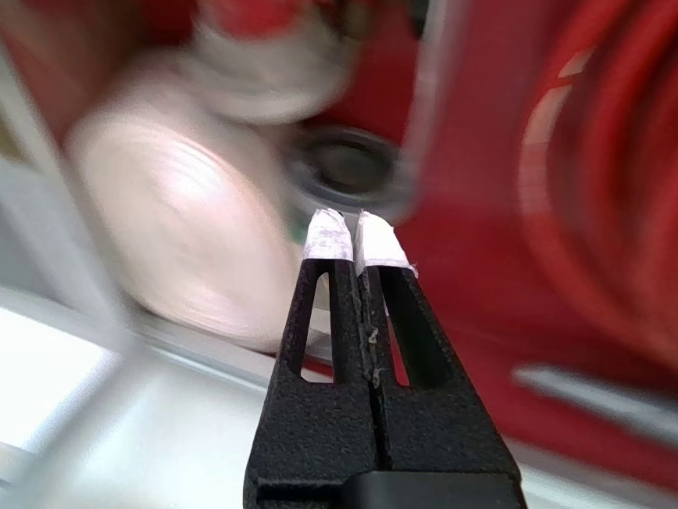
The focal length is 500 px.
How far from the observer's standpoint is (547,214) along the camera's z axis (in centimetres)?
36.3

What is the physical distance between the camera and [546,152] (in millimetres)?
342

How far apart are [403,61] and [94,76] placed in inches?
9.53

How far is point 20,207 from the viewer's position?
1.283 feet

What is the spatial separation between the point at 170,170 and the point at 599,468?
1.662 ft

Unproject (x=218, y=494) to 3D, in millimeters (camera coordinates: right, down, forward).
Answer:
(-120, 237, 499)

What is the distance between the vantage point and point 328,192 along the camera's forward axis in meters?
0.39

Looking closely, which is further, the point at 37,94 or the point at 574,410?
the point at 574,410

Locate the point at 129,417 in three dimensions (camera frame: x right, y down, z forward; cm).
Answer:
(-23.0, 17.8, 54.6)

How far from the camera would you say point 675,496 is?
0.52 m

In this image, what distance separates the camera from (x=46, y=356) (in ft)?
1.94

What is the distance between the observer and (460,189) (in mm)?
453

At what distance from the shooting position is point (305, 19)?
28.6 centimetres

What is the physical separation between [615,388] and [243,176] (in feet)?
1.31

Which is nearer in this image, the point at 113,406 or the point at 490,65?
the point at 490,65

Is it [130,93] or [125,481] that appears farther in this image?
[125,481]

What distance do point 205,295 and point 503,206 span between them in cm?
28.5
